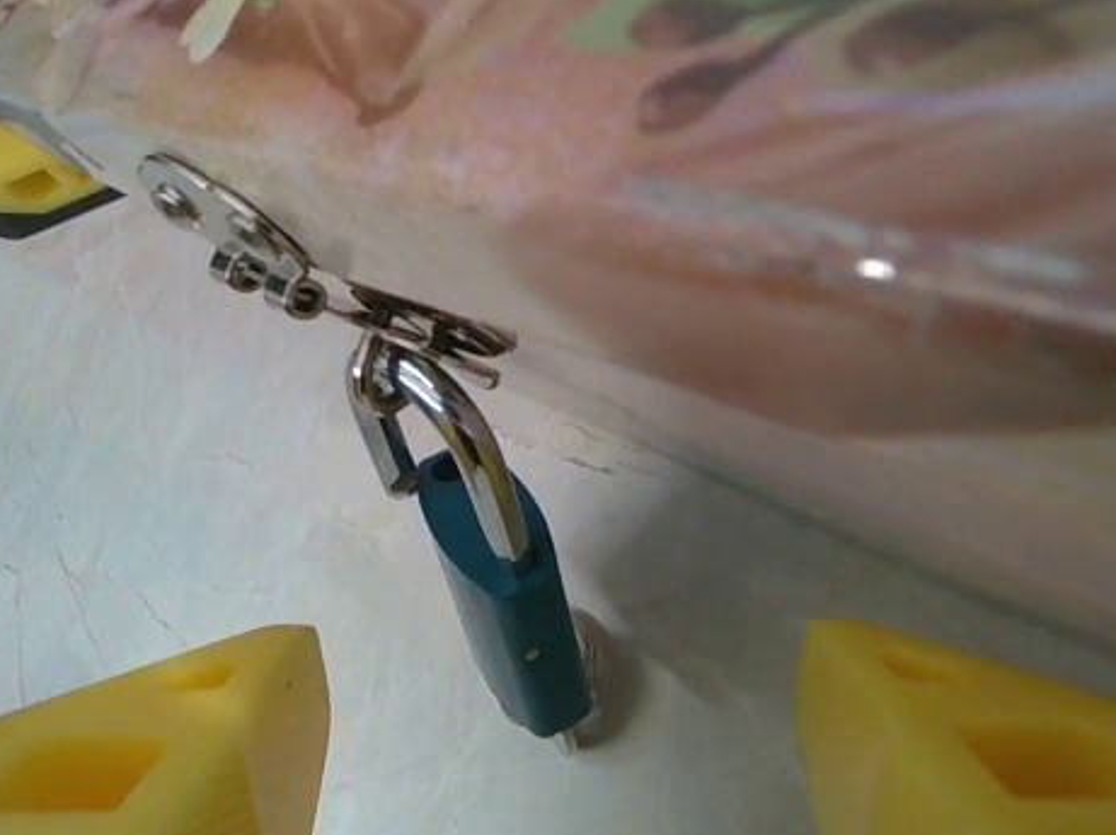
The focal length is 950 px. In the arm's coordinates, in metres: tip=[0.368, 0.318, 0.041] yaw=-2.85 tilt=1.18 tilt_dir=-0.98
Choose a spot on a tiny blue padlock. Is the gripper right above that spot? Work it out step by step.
Tiny blue padlock: at (516, 596)
Going straight down, the gripper lands at: (705, 727)
Gap right in the picture ≈ -0.006 m
Gap up in the picture ≈ 0.009 m
Picture right, in the arm's axes = (cos(yaw), sin(yaw)) = (cos(-2.85), sin(-2.85)) = (-0.958, -0.287)
Picture up, in the arm's axes = (-sin(yaw), cos(yaw)) = (0.287, -0.958)
Move = gap right × picture right + gap up × picture up = -0.006 × (-0.958, -0.287) + 0.009 × (0.287, -0.958) = (0.008, -0.007) m
New position = tip + move = (0.368, 0.318) + (0.008, -0.007) = (0.376, 0.311) m
Distance to move = √(0.008² + (-0.007)²) = 0.011 m
Lined up (within 0.02 m)? 0.011 < 0.02, so yes
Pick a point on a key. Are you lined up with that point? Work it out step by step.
Key: at (579, 669)
Going straight down, the gripper lands at: (705, 727)
Gap right in the picture ≈ -0.010 m
Gap up in the picture ≈ 0.006 m
Picture right, in the arm's axes = (cos(yaw), sin(yaw)) = (cos(-2.85), sin(-2.85)) = (-0.958, -0.287)
Picture up, in the arm's axes = (-sin(yaw), cos(yaw)) = (0.287, -0.958)
Move = gap right × picture right + gap up × picture up = -0.010 × (-0.958, -0.287) + 0.006 × (0.287, -0.958) = (0.011, -0.003) m
New position = tip + move = (0.368, 0.318) + (0.011, -0.003) = (0.379, 0.315) m
Distance to move = √(0.011² + (-0.003)²) = 0.011 m
Lined up (within 0.02 m)? 0.011 < 0.02, so yes
